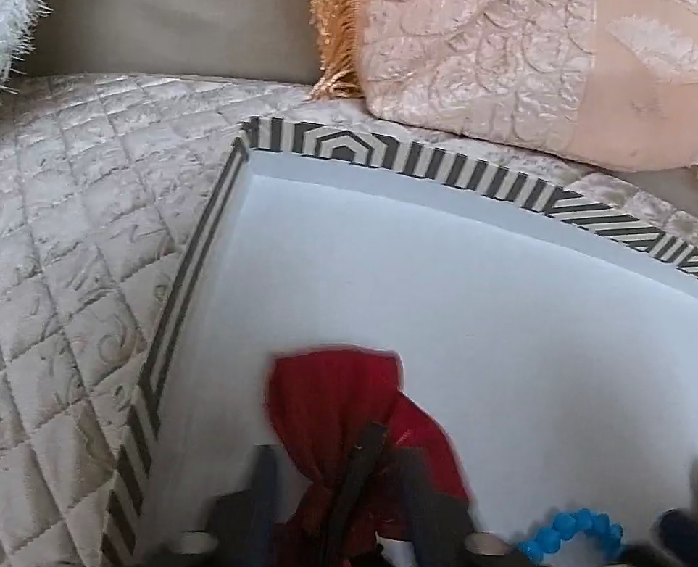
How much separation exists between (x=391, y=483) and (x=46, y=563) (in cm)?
12.5

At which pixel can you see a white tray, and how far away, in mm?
(487, 200), 206 mm

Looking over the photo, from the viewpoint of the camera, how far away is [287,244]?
0.189 meters

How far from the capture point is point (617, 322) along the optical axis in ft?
0.655

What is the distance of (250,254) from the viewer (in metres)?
0.183

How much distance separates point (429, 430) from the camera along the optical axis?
13.8 cm

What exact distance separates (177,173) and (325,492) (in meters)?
0.174

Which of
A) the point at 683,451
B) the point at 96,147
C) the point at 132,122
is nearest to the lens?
the point at 683,451

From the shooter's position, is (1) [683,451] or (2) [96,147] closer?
(1) [683,451]

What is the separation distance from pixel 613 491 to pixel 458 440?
7.7 centimetres

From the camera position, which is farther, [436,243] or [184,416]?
[436,243]

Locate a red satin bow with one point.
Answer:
(334, 388)

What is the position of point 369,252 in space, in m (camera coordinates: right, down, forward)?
(0.009, -0.013, 0.193)

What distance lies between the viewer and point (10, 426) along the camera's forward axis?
0.428 ft

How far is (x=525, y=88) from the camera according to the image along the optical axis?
9.40 inches

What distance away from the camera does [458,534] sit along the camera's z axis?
7.6cm

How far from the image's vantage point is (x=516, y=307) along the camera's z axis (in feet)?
0.627

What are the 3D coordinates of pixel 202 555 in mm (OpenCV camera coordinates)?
(-27, 48, 67)

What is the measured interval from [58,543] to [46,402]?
5.5 cm
